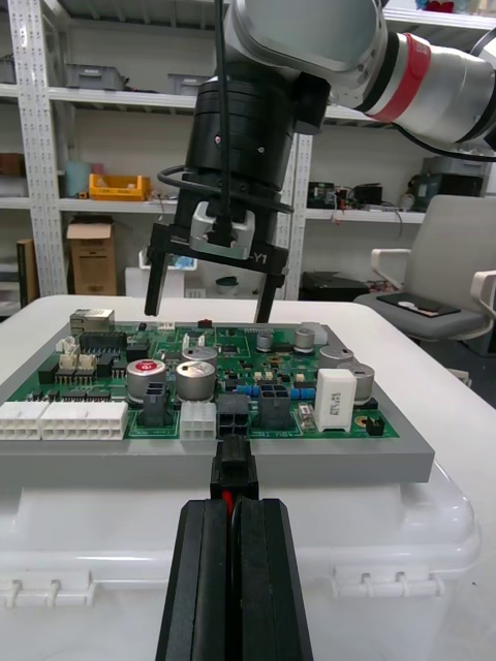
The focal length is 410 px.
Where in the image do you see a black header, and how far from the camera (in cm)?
(231, 411), 16.3 cm

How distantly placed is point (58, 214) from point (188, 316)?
1.92 m

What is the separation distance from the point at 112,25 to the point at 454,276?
2.46 meters

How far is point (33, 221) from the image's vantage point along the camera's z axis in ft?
7.63

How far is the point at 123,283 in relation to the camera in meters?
2.73

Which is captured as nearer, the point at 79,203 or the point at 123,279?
the point at 79,203

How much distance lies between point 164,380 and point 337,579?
11.4 centimetres

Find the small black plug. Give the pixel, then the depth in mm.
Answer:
[234, 478], 117 mm

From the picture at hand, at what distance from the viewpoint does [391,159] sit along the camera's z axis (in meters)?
2.93

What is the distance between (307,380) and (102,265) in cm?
250.0

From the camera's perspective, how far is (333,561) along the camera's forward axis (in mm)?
171

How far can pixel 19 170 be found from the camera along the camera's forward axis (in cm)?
235.5

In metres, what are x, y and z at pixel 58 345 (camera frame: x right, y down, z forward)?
(-0.116, 0.010, 0.252)

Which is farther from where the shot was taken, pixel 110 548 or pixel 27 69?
pixel 27 69

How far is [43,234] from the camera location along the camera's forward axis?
7.732 feet

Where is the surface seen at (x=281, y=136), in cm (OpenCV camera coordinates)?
(3.0, -15.5, 32.6)

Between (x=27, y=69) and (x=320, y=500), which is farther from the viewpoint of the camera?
(x=27, y=69)

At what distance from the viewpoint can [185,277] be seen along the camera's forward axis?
274.7 centimetres

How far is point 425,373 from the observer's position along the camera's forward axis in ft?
1.99
